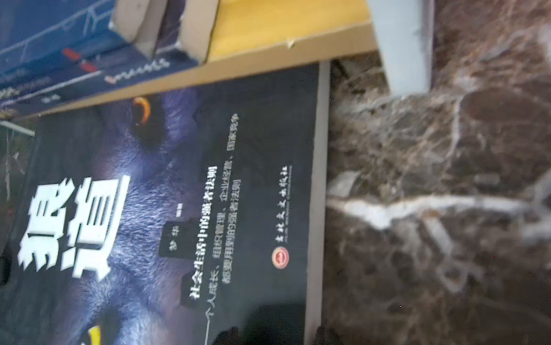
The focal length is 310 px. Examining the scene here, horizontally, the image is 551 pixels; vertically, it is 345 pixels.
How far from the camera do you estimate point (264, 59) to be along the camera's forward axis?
0.106 m

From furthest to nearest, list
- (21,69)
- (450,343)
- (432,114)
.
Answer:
(21,69)
(432,114)
(450,343)

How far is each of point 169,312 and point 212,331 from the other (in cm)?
2.2

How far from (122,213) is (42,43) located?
0.074 m

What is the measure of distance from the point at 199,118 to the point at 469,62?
0.349ft

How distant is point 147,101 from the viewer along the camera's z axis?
162 mm

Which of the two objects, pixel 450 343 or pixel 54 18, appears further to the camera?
pixel 54 18

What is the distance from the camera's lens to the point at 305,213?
0.100m

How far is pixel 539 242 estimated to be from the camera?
0.266ft

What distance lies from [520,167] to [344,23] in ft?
0.207

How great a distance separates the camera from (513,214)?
86 millimetres

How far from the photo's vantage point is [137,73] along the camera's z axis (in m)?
0.123

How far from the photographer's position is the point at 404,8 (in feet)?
0.238

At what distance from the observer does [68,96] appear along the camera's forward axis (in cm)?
15.5

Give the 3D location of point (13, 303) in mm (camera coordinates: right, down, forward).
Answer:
(-150, 70, 174)

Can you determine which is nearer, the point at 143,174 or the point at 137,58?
the point at 137,58

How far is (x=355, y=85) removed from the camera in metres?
0.121

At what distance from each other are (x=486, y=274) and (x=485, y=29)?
2.93 inches

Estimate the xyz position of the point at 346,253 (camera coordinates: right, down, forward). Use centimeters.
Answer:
(2.4, 2.6, 10.4)

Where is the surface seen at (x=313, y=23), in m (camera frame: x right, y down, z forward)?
(0.011, -0.042, 0.092)

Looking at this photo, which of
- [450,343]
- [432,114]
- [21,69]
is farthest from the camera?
[21,69]

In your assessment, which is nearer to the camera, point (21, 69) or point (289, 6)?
point (289, 6)

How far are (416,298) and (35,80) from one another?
17.5cm
